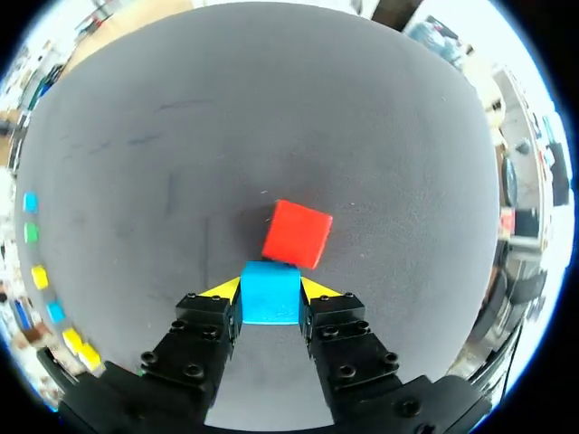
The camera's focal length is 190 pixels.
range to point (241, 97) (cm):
12.7
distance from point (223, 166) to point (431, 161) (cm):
17.6
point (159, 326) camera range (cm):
12.8
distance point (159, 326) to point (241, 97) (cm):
21.1
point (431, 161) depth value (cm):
12.7
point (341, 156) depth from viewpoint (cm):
12.7
